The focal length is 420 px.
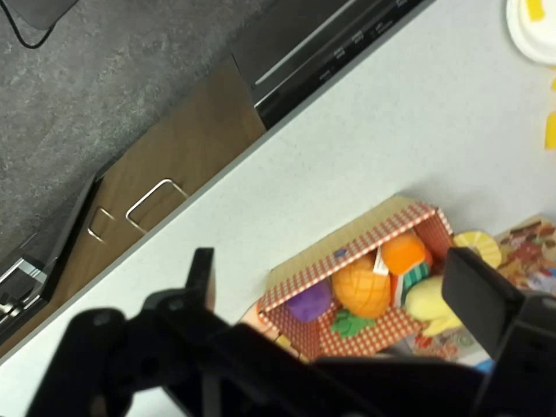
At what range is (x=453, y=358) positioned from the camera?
59.2cm

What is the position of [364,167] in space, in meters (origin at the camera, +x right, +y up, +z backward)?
(0.121, 0.058, -0.613)

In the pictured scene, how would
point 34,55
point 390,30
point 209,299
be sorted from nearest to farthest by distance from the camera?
point 209,299, point 390,30, point 34,55

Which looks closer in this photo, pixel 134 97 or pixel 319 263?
pixel 319 263

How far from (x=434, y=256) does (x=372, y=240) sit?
0.109m

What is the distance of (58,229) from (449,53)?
999 mm

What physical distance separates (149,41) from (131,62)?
0.291 ft

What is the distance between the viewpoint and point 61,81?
134.0 centimetres

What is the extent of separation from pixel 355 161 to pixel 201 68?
95.7 centimetres

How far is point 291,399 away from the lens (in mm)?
75

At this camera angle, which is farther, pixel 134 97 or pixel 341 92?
pixel 134 97

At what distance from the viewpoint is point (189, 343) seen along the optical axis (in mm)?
98

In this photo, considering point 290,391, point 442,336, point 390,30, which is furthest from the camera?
point 442,336

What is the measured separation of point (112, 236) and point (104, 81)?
0.775 metres

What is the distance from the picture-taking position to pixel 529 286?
0.607 m

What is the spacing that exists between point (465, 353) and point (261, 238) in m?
0.316

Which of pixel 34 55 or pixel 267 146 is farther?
pixel 34 55

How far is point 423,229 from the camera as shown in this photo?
585mm

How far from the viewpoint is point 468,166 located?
641mm

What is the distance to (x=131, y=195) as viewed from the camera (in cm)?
91.4

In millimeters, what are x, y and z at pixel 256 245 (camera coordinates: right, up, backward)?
(-34, -57, -643)

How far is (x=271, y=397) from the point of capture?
0.078 meters

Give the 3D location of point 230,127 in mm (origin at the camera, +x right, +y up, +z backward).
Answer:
(-85, 143, -745)
